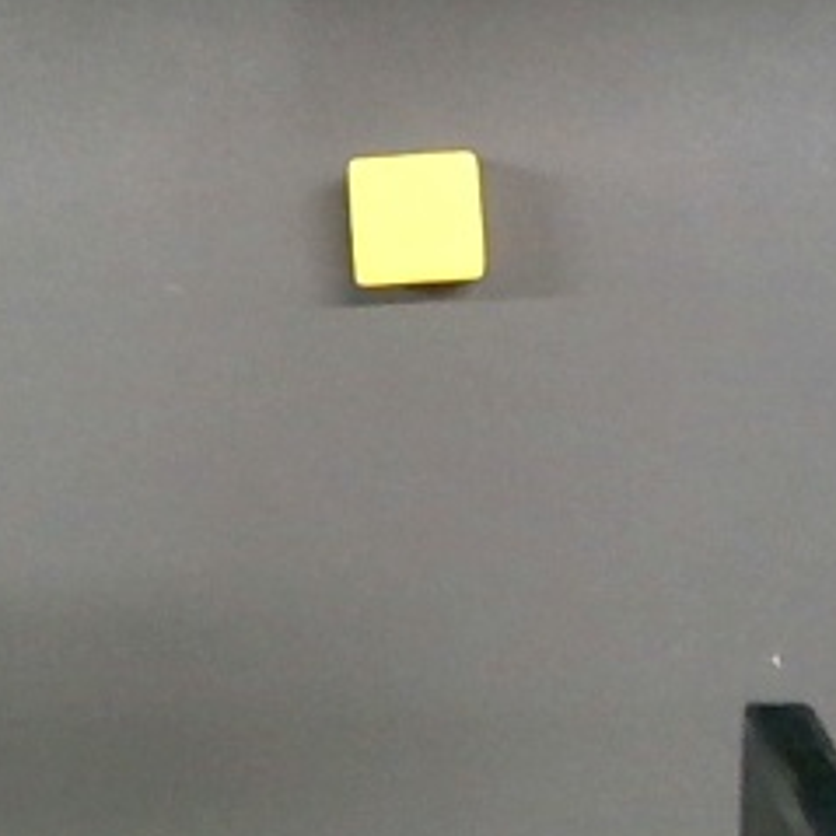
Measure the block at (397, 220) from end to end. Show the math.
Actual size: about 5.0 cm
Endpoints: (350, 224), (479, 215)
Size in pixels = sqrt((479 - 350)^2 + (224 - 215)^2) = 129 px
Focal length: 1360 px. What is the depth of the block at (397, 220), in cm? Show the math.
Depth = focal length * actual size / size in pixels = 1360 * 5.0 / 129 = 52.7 cm
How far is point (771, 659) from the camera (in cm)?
56.8
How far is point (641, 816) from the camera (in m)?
0.57
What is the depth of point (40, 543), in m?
0.59
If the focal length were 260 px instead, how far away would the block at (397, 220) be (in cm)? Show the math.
Depth = focal length * actual size / size in pixels = 260 * 5.0 / 129 = 10.1 cm
